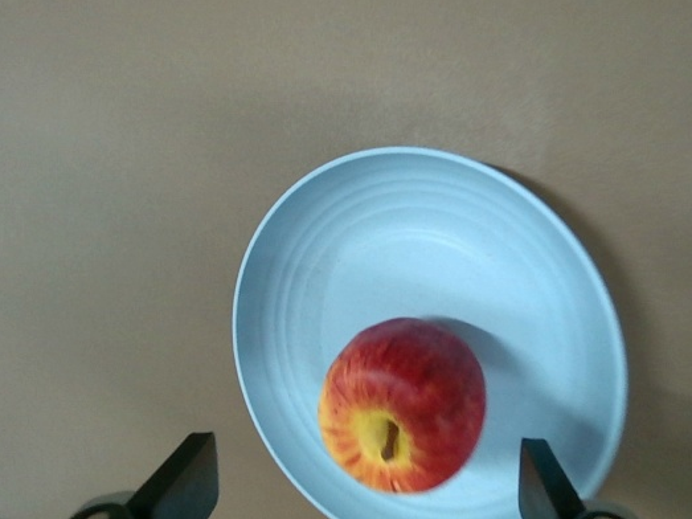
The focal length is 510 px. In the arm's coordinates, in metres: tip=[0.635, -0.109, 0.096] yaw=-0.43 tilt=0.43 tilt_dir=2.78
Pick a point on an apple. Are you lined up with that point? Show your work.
Apple: at (401, 403)
Spot straight below the gripper: (413, 424)
Error right in the image ≈ -0.005 m
Error up in the image ≈ 0.009 m
Image right, in the arm's axes = (cos(yaw), sin(yaw)) = (cos(-0.43), sin(-0.43)) = (0.909, -0.417)
Image up, in the arm's axes = (-sin(yaw), cos(yaw)) = (0.417, 0.909)
Move = error right · image right + error up · image up = -0.005 · (0.909, -0.417) + 0.009 · (0.417, 0.909) = (-0.001, 0.010) m
Goal = tip + move = (0.635, -0.109) + (-0.001, 0.010) = (0.634, -0.099) m
Distance to move = √((-0.001)² + 0.010²) = 0.010 m
Lined up (within 0.02 m)? 0.010 < 0.02, so yes
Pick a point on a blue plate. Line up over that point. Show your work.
Blue plate: at (372, 254)
Spot straight below the gripper: (413, 424)
Error right in the image ≈ -0.046 m
Error up in the image ≈ 0.060 m
Image right, in the arm's axes = (cos(yaw), sin(yaw)) = (cos(-0.43), sin(-0.43)) = (0.909, -0.417)
Image up, in the arm's axes = (-sin(yaw), cos(yaw)) = (0.417, 0.909)
Move = error right · image right + error up · image up = -0.046 · (0.909, -0.417) + 0.060 · (0.417, 0.909) = (-0.017, 0.074) m
Goal = tip + move = (0.635, -0.109) + (-0.017, 0.074) = (0.618, -0.035) m
Distance to move = √((-0.017)² + 0.074²) = 0.076 m
Lined up before the move (within 0.02 m)? 0.076 ≥ 0.02, so no
